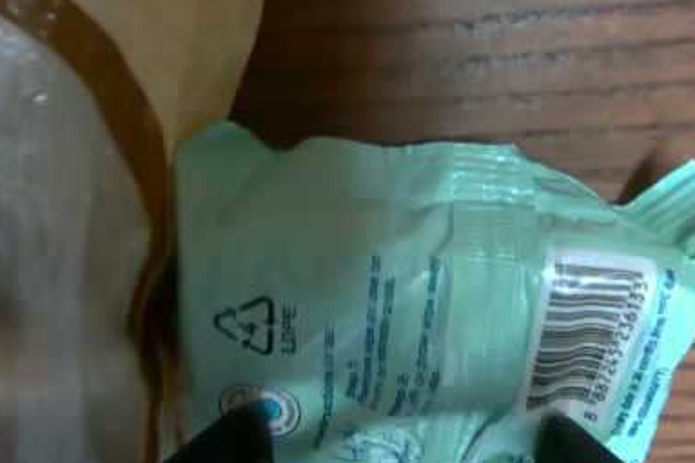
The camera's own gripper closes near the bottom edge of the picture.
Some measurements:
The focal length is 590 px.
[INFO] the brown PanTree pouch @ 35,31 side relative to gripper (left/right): Left
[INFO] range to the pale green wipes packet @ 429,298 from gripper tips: 30 mm
